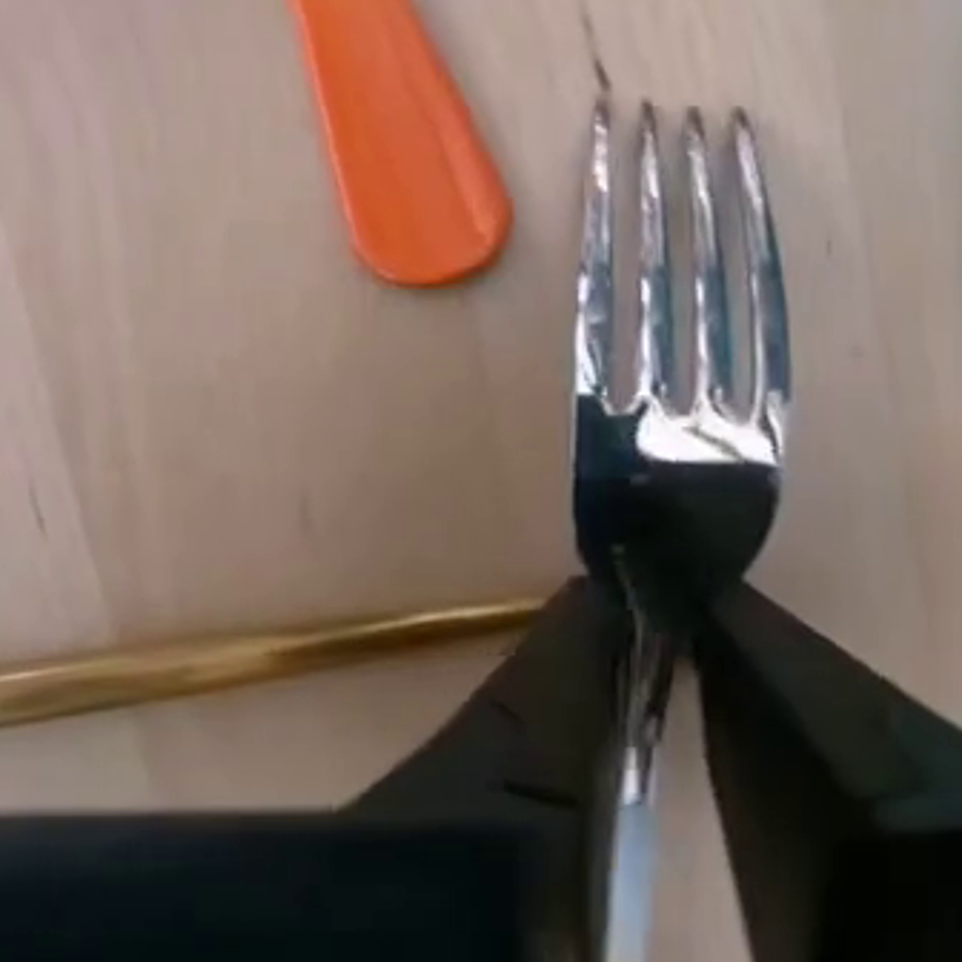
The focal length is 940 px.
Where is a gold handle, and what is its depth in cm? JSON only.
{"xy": [113, 679], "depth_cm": 9.8}
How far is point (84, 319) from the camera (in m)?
0.095
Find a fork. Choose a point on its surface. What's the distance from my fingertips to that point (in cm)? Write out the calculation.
Where the fingertips would meet: pixel (647, 642), depth ≈ 10.9 cm
Fork: pixel (679, 445), depth ≈ 9.1 cm
Forward = object depth - fingertip depth = 9.1 - 10.9 = -1.8 cm
Right of the fingertips ≈ 0.1 cm
Down from the fingertips ≈ -2.2 cm
Total distance = √(forward² + right² + down²) = √((-1.8)² + 0.1² + (-2.2)²) = 2.8 cm
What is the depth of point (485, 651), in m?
0.103
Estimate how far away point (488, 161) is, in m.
0.097
